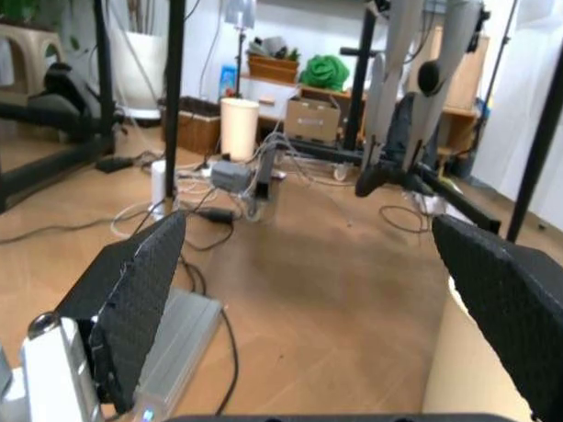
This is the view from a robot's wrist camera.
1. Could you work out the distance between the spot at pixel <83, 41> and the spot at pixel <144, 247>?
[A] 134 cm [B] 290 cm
[B]
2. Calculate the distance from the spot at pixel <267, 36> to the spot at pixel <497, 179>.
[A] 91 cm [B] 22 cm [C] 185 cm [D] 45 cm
[C]
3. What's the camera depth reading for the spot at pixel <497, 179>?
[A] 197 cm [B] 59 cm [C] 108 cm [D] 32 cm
[A]
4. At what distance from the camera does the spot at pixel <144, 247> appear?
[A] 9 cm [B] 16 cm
[A]
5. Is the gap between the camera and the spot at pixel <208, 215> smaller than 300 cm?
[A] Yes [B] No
[A]
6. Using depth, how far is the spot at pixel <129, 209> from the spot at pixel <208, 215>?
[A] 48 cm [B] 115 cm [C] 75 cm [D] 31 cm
[D]
